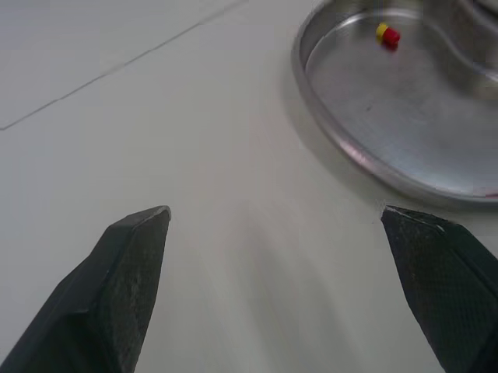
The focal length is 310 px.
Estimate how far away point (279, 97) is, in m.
0.209
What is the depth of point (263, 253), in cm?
16.6
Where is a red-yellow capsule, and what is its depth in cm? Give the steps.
Location: (387, 33)
Edge pixels: (377, 28), (398, 41)
Span in pixels = √((398 − 377)² + (41 − 28)²) = 25 px
Actual span ≈ 1.8 cm
Distance from the camera = focal length × actual span / span in pixels = 310 × 1.8 / 25 = 22.3 cm
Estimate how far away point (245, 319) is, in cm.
15.2
